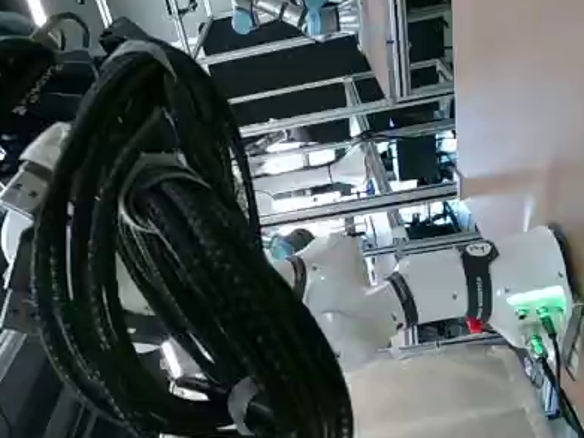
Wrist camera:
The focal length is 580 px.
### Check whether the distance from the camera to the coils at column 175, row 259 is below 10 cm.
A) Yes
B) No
B

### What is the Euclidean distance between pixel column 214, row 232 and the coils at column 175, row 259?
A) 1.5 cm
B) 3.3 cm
A

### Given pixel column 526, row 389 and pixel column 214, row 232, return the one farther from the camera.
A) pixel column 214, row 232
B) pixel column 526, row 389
B

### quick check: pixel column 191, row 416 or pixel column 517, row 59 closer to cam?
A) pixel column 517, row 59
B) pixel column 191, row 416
B

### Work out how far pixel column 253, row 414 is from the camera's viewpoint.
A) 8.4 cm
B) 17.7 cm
B

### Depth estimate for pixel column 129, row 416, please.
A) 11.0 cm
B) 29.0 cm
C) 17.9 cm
C

